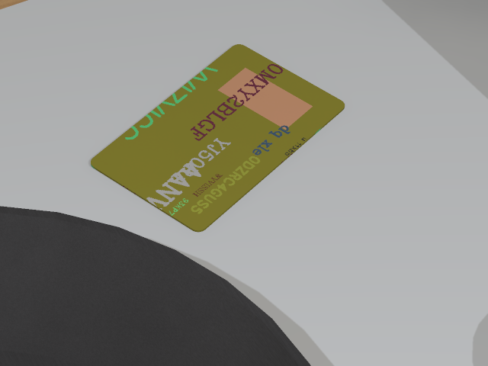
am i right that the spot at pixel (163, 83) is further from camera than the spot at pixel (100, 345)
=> Yes
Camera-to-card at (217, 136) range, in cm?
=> 71.8 cm, roughly.
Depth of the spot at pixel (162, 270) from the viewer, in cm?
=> Somewhere near 62.0 cm.
